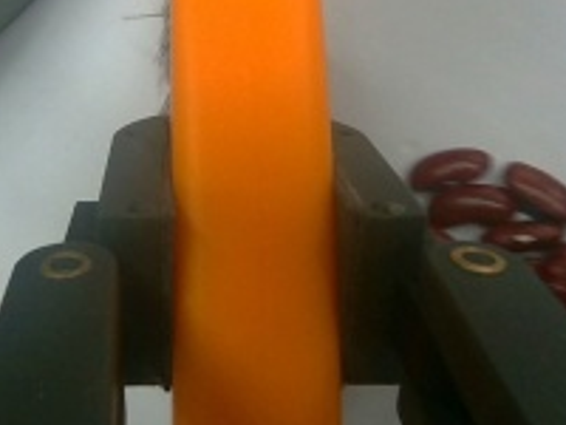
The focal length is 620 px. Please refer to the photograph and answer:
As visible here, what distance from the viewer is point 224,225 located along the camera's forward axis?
0.08 meters

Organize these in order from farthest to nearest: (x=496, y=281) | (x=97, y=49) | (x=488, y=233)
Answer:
(x=97, y=49)
(x=488, y=233)
(x=496, y=281)

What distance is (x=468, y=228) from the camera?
0.425ft

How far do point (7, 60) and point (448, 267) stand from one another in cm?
14.5

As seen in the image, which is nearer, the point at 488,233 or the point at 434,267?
the point at 434,267

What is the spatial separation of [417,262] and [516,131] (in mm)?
61

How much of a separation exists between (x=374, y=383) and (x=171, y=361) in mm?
28

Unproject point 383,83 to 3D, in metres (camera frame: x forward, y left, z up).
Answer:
(0.137, -0.021, 0.028)

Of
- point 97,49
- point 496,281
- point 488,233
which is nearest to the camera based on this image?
point 496,281

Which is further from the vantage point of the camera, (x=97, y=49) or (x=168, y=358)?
(x=97, y=49)

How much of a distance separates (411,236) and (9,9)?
5.44 inches

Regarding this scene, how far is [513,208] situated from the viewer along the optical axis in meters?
0.13

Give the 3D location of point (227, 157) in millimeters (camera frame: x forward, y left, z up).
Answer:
(76, 7, 7)

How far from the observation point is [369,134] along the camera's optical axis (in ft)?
0.45

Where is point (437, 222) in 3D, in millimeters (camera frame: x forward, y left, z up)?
(131, -30, -2)

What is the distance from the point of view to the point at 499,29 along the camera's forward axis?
0.433 ft

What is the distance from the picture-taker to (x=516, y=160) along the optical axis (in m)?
0.13

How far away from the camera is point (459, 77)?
0.437ft

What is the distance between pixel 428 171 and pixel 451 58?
0.03 metres

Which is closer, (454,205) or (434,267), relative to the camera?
(434,267)

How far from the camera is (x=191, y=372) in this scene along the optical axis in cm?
7.8

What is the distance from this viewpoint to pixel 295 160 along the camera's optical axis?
0.08m
